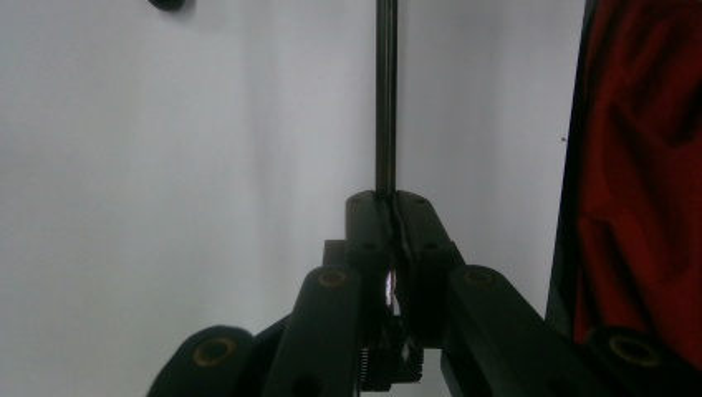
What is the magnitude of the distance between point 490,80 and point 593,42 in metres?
0.150

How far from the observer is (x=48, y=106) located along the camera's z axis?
15.1 cm

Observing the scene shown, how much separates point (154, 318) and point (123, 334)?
0.014m

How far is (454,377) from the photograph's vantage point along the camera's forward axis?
0.070 meters

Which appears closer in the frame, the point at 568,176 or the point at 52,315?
the point at 52,315

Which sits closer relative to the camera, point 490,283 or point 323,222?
point 490,283

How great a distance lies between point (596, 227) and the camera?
215 mm

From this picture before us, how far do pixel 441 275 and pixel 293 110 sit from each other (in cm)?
11.3

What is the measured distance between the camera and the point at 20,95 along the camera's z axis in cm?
15.0

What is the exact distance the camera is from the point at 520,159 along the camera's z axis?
0.571ft

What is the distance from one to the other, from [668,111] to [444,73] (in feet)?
0.537

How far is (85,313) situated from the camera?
0.150 meters

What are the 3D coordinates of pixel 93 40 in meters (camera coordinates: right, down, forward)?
(-0.111, -0.068, 0.153)

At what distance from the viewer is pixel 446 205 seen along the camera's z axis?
0.556 ft

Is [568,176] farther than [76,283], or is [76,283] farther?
[568,176]

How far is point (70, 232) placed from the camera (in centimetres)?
15.0

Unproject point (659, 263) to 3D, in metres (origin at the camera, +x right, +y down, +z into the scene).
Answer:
(0.176, 0.037, 0.203)
